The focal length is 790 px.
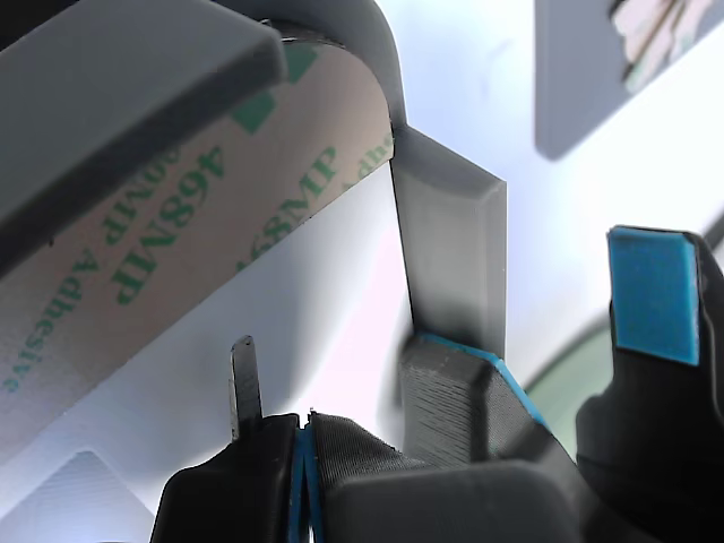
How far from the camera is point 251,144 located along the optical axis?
9.7 centimetres

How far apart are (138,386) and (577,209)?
14.05 inches

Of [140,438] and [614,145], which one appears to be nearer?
[140,438]

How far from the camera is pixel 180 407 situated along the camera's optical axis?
0.117m

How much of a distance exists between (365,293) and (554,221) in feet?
0.969

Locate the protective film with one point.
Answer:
(171, 225)

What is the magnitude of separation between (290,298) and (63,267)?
4.4cm

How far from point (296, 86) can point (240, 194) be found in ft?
0.052

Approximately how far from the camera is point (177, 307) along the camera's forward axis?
10.4 cm

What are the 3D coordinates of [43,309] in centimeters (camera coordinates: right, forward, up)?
(-4.0, 8.6, -0.2)

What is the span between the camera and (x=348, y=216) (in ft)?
0.399

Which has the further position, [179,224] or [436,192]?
[436,192]

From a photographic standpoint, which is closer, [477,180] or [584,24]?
[477,180]

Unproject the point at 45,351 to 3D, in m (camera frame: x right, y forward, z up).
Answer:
(-0.041, 0.090, -0.008)

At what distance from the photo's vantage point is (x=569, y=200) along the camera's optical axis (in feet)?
1.348

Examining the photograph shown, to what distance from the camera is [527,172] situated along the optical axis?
0.362m

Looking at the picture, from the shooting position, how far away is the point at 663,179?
504 mm

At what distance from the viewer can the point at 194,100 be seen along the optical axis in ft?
0.227
